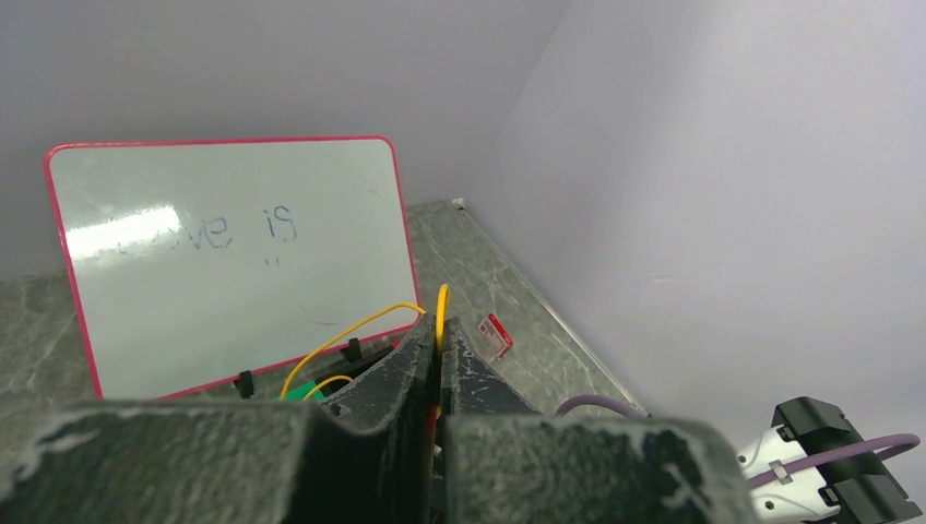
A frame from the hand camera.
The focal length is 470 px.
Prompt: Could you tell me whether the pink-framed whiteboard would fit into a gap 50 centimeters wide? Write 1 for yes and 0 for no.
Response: 1

